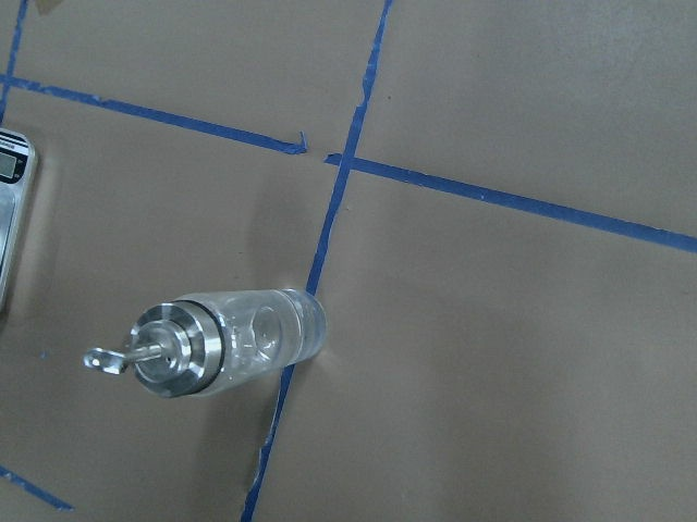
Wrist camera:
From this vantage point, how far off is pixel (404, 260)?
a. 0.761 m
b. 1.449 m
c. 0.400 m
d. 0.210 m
c.
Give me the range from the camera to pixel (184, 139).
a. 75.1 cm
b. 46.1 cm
b.
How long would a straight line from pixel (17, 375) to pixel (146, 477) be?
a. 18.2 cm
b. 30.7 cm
a.
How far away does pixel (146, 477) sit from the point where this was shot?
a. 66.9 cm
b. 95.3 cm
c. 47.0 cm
c.
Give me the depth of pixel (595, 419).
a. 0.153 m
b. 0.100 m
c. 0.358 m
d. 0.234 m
c.
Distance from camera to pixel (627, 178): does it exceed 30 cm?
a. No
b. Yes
b.
